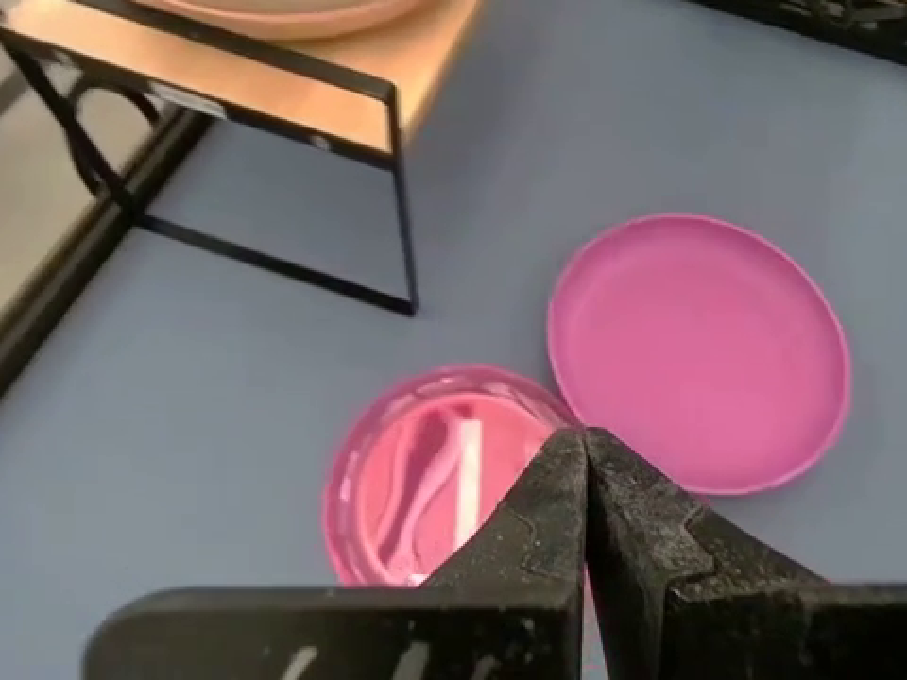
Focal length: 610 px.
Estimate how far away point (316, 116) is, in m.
0.27
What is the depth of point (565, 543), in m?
0.06
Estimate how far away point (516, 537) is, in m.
0.06
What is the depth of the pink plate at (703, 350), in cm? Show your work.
Real size ≈ 19.5 cm
Edge pixels: (569, 262), (835, 435)
Size in the image = √((835 - 569)² + (435 - 262)²) = 317 px
Distance from the camera = focal length · real size / size in the image = 610 · 19.5 / 317 = 37.5 cm
